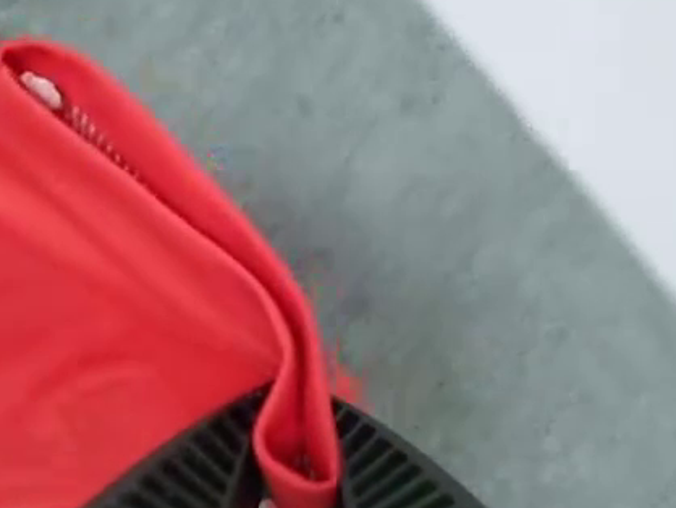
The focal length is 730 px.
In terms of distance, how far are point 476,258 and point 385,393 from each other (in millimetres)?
87

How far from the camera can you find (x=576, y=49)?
0.360 metres

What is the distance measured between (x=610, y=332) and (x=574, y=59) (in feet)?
0.505

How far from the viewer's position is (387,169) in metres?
0.357

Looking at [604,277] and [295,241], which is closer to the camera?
[295,241]

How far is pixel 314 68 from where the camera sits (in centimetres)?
34.5

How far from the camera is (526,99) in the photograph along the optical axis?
15.47 inches

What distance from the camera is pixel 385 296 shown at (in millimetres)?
348

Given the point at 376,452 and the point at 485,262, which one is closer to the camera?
the point at 376,452

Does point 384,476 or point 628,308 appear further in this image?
point 628,308

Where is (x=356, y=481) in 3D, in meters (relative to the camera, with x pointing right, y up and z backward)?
(0.003, -0.033, -0.105)

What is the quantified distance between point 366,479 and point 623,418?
1.148 feet

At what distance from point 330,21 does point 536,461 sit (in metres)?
0.245

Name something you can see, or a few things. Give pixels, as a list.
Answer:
- red shirt (63, 338)

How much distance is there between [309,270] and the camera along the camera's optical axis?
33.1 centimetres

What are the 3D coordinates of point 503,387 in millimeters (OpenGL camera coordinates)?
(85, -69, -376)

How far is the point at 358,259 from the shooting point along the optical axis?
1.126ft

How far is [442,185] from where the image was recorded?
37.2cm
